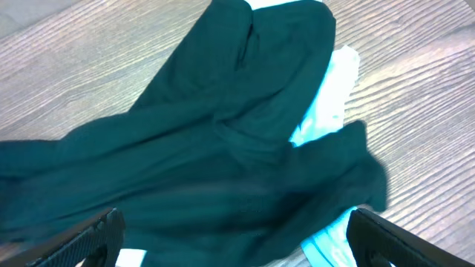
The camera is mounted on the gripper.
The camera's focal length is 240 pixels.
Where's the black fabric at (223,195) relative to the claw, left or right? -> left
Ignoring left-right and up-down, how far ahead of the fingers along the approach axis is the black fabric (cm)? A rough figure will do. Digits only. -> 20
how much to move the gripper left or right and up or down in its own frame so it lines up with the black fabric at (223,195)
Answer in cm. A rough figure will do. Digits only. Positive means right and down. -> [-2, 15]
